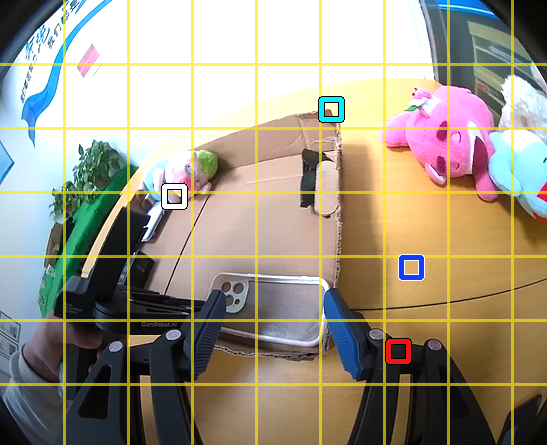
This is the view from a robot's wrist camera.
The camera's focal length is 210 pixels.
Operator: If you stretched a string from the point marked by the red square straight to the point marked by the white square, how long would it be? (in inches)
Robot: about 17.5 in
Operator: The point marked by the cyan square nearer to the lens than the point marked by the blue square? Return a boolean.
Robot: false
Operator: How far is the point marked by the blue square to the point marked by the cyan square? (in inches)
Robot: about 17.8 in
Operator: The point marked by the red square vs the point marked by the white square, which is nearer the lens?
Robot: the point marked by the red square
